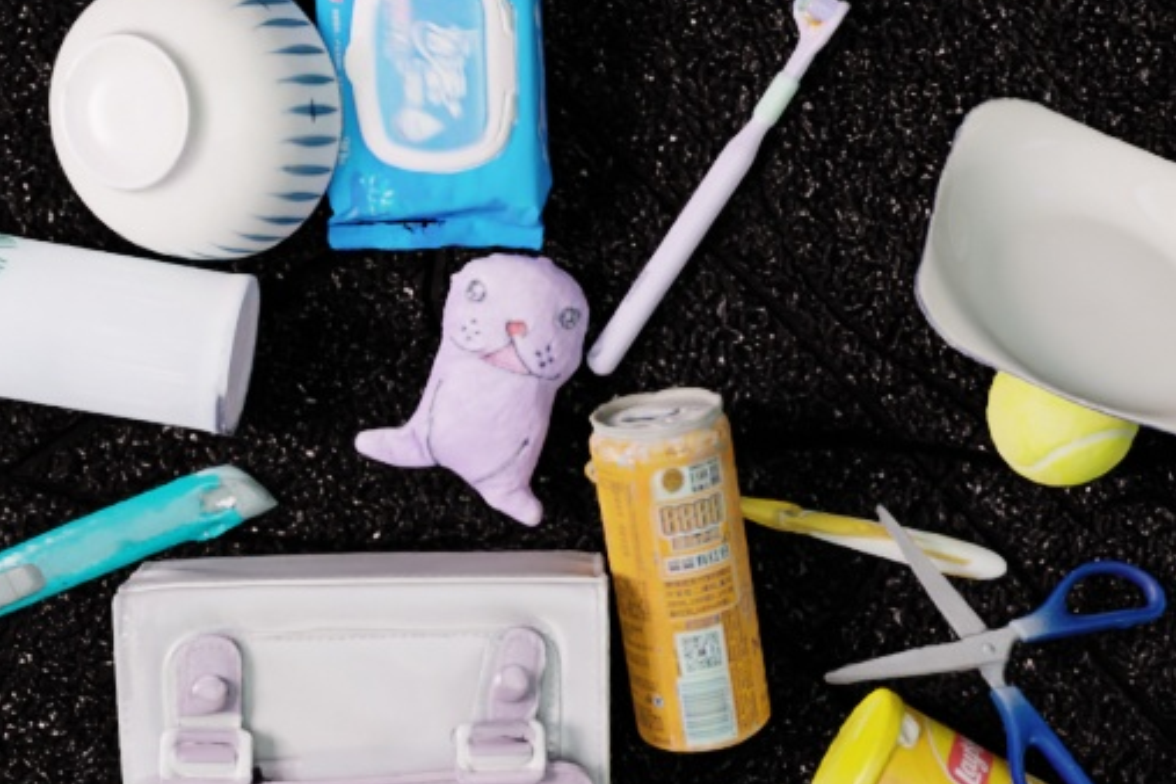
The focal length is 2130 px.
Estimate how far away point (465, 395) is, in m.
0.877
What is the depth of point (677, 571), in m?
0.864
